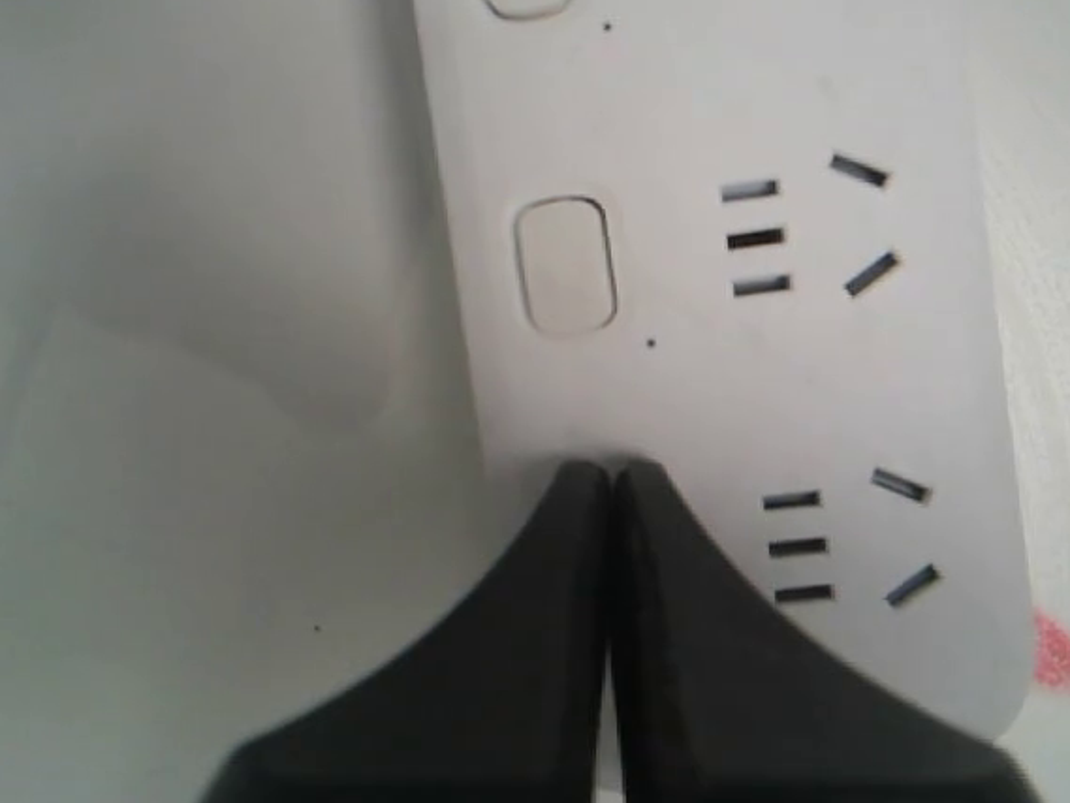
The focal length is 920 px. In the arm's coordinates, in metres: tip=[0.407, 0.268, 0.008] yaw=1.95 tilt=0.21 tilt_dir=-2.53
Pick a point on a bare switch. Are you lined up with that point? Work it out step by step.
Bare switch: pixel (566, 266)
Where the gripper would land: (615, 518)
Offset right in the image ≈ -0.007 m
Offset up in the image ≈ 0.041 m
Image right, in the arm's axes = (cos(yaw), sin(yaw)) = (cos(1.95), sin(1.95)) = (-0.370, 0.929)
Image up, in the arm's axes = (-sin(yaw), cos(yaw)) = (-0.929, -0.370)
Move = offset right × image right + offset up × image up = -0.007 × (-0.370, 0.929) + 0.041 × (-0.929, -0.370) = (-0.035, -0.022) m
New position = tip + move = (0.407, 0.268) + (-0.035, -0.022) = (0.372, 0.246) m
Distance to move = √((-0.035)² + (-0.022)²) = 0.041 m
Lined up (within 0.02 m)? 0.041 ≥ 0.02, so no
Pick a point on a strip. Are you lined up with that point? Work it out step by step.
Strip: pixel (755, 362)
Where the gripper would land: (615, 518)
Offset right in the image ≈ 0.018 m
Offset up in the image ≈ 0.028 m
Image right, in the arm's axes = (cos(yaw), sin(yaw)) = (cos(1.95), sin(1.95)) = (-0.370, 0.929)
Image up, in the arm's axes = (-sin(yaw), cos(yaw)) = (-0.929, -0.370)
Move = offset right × image right + offset up × image up = 0.018 × (-0.370, 0.929) + 0.028 × (-0.929, -0.370) = (-0.033, 0.006) m
New position = tip + move = (0.407, 0.268) + (-0.033, 0.006) = (0.374, 0.274) m
Distance to move = √((-0.033)² + 0.006²) = 0.034 m
Lined up (within 0.02 m)? 0.034 ≥ 0.02, so no
